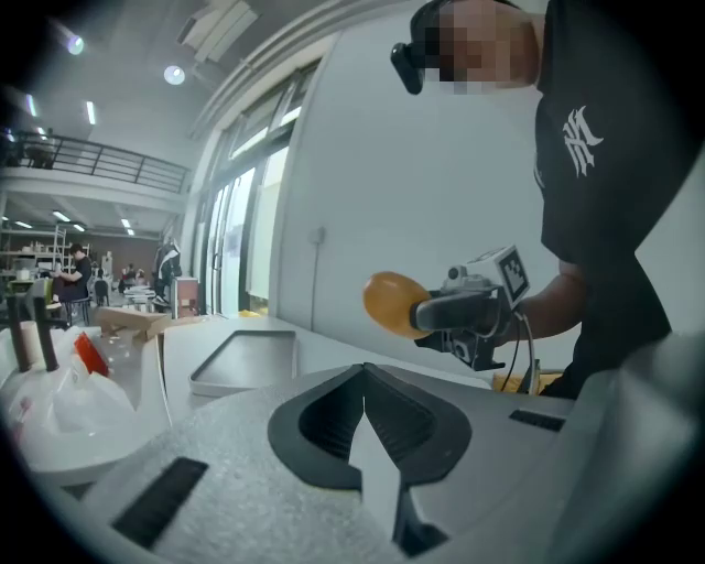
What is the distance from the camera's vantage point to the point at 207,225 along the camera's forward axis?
193.3 centimetres

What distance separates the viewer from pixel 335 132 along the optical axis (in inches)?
31.62

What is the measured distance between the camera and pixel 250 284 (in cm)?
153.5

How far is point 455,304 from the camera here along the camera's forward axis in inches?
5.37

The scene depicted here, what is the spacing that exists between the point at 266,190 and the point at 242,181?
23.22 inches

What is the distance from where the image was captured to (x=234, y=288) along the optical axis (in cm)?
160.4

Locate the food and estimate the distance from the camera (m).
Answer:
[391,304], 0.164 m

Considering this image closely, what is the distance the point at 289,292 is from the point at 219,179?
99.22 inches

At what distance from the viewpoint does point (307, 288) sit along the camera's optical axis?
2.860 feet

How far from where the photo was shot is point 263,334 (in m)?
0.61

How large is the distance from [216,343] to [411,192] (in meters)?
0.97

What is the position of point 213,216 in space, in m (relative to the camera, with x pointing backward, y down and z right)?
(-1.889, -0.968, -2.076)

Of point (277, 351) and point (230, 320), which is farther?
point (230, 320)

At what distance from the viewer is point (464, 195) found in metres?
0.55

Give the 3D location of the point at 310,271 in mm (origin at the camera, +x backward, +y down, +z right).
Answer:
(-866, -59, -242)

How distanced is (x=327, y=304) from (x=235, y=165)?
2440 mm

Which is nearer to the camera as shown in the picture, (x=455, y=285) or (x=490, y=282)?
(x=490, y=282)
